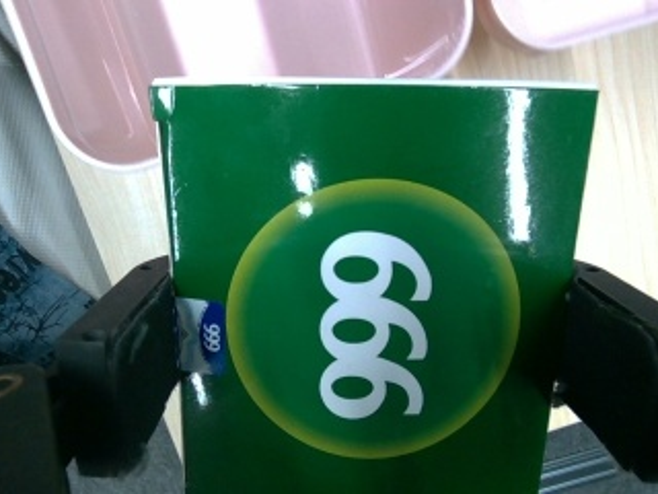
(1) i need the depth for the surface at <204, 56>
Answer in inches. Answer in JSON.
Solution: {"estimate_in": 10.7}
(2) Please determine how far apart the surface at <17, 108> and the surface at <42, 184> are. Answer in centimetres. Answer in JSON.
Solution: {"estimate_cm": 6.4}
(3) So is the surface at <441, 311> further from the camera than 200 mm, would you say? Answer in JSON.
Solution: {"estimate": false}
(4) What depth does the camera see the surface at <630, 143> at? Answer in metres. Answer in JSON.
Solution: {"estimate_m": 0.316}
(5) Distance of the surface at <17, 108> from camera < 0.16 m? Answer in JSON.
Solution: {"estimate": false}
